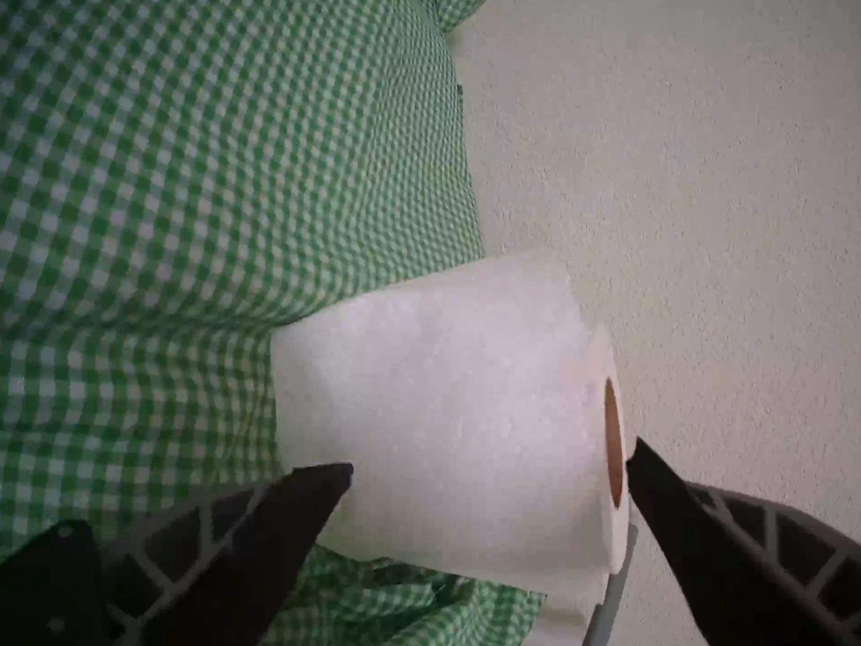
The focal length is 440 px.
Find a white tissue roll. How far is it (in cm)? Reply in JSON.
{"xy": [463, 385], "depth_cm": 12.6}
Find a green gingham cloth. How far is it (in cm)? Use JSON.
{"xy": [188, 129], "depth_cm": 9.7}
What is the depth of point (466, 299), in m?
0.13
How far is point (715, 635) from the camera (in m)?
0.07
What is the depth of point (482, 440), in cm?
12.3
